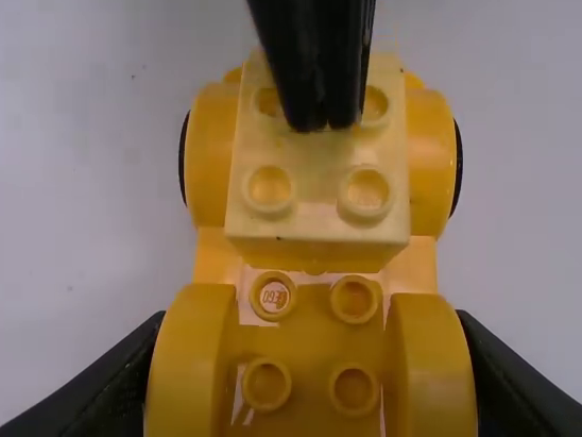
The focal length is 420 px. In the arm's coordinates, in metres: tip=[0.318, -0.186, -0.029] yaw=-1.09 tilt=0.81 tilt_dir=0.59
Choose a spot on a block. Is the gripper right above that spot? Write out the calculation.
Block: pixel (322, 197)
Spot straight below the gripper: (308, 336)
Offset right in the image: about 0.007 m
Offset up in the image: about 0.022 m
Image right, in the arm's axes = (cos(yaw), sin(yaw)) = (cos(-1.09), sin(-1.09)) = (0.462, -0.887)
Image up, in the arm's axes = (-sin(yaw), cos(yaw)) = (0.887, 0.462)
Move = offset right * image right + offset up * image up = 0.007 * (0.462, -0.887) + 0.022 * (0.887, 0.462) = (0.023, 0.004) m
Goal = tip + move = (0.318, -0.186) + (0.023, 0.004) = (0.341, -0.182) m
Distance to move = sqrt(0.023^2 + 0.004^2) = 0.023 m
Lined up (within 0.02 m)? 0.023 >= 0.02, so no
